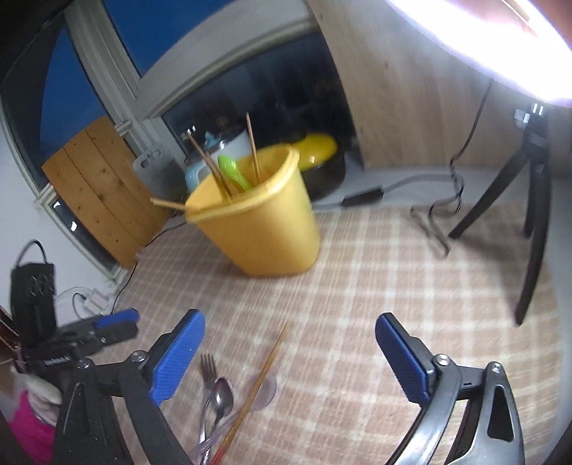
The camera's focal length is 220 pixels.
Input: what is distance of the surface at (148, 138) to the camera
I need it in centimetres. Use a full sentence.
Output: The surface at (148, 138) sits 58.1 centimetres from the camera.
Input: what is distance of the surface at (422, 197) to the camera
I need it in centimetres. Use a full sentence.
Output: The surface at (422, 197) sits 30.2 centimetres from the camera.
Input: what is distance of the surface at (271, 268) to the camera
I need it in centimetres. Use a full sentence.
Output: The surface at (271, 268) sits 29.5 centimetres from the camera.
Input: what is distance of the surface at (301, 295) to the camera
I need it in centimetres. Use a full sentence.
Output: The surface at (301, 295) sits 27.5 centimetres from the camera.
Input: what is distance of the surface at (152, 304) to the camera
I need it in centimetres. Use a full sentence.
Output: The surface at (152, 304) sits 38.7 centimetres from the camera.
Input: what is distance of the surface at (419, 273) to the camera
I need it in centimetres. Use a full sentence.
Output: The surface at (419, 273) sits 22.6 centimetres from the camera.
